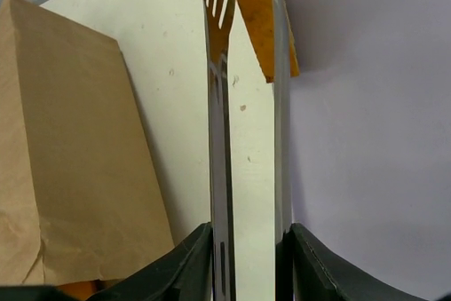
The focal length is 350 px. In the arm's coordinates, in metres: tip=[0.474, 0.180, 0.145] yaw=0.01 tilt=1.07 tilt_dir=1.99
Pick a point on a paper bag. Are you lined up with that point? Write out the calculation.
Paper bag: pixel (63, 201)
Spot straight below the gripper: (358, 206)
Gap right in the image ≈ -0.176 m
Gap up in the image ≈ 0.003 m
Image right, in the arm's axes = (cos(yaw), sin(yaw)) = (cos(0.01), sin(0.01)) = (1.000, 0.010)
Image up, in the arm's axes = (-sin(yaw), cos(yaw)) = (-0.010, 1.000)
Move = gap right × image right + gap up × image up = -0.176 × (1.000, 0.010) + 0.003 × (-0.010, 1.000) = (-0.176, 0.001) m
New position = tip + move = (0.474, 0.180) + (-0.176, 0.001) = (0.298, 0.181) m
Length of the move = √((-0.176)² + 0.001²) = 0.176 m
Lined up (within 0.02 m)? 0.176 ≥ 0.02, so no
